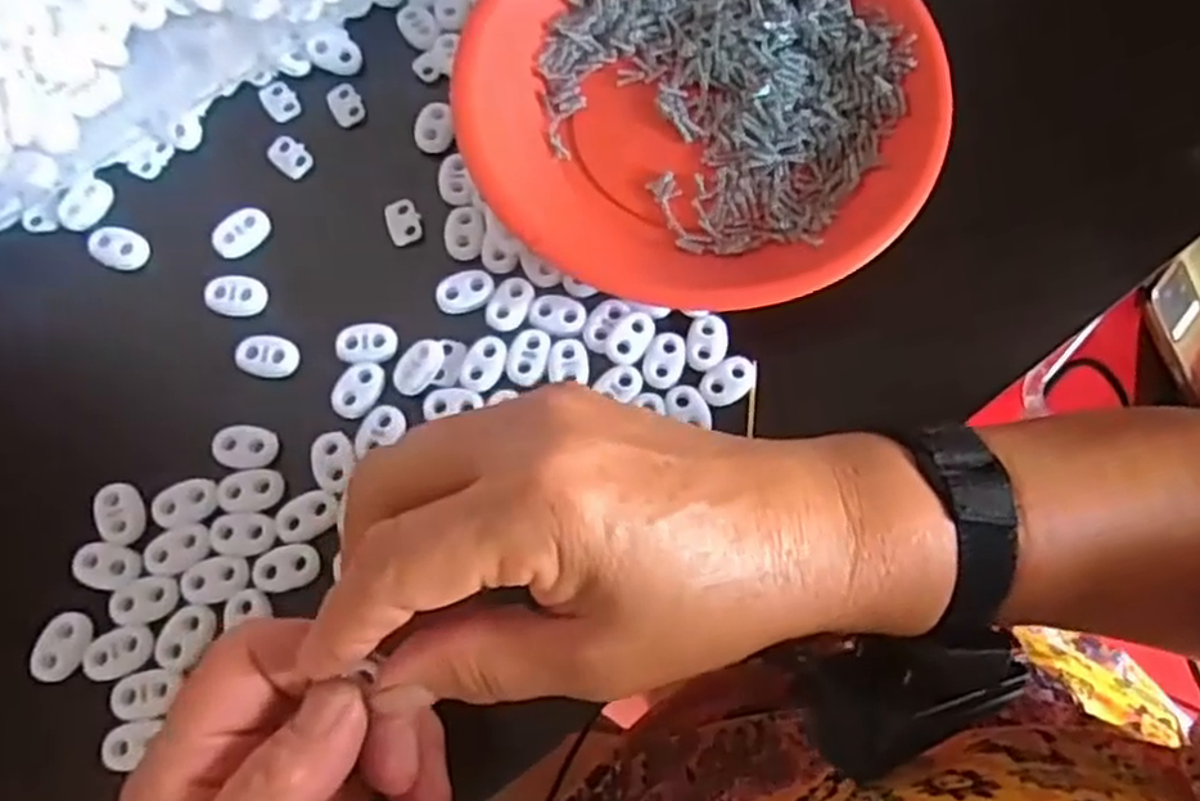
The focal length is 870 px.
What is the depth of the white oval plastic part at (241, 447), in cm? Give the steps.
Endpoints: (211, 447), (280, 447)
Actual size ≈ 2.5 cm
Size in the image = 280 - 211 = 69 px
Distance = focal length * actual size / size in the image = 870 * 2.5 / 69 = 31.5 cm
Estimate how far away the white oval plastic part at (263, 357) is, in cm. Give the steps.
Endpoints: (234, 357), (300, 357)
Actual size ≈ 2.5 cm
Size in the image = 300 - 234 = 66 px
Distance = focal length * actual size / size in the image = 870 * 2.5 / 66 = 33.0 cm
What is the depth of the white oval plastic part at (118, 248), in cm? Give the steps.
Endpoints: (87, 239), (149, 258)
Actual size ≈ 2.6 cm
Size in the image = sqrt((149 - 87)^2 + (258 - 239)^2) = 65 px
Distance = focal length * actual size / size in the image = 870 * 2.6 / 65 = 34.8 cm
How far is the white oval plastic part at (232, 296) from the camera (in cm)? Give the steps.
Endpoints: (204, 296), (269, 296)
Actual size ≈ 2.5 cm
Size in the image = 269 - 204 = 65 px
Distance = focal length * actual size / size in the image = 870 * 2.5 / 65 = 33.5 cm
